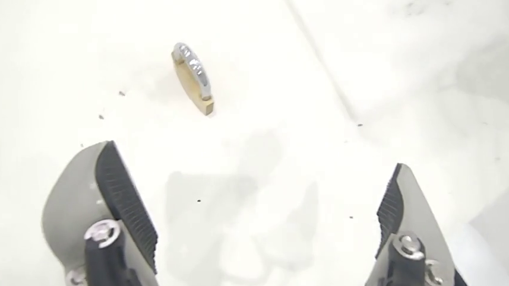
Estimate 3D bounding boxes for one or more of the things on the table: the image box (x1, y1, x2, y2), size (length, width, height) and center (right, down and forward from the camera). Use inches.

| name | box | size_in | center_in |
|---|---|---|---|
| wooden block with metal handle | [172, 43, 214, 115] | [1.6, 0.5, 2.4] | [-1.6, -1.6, 7.9] |

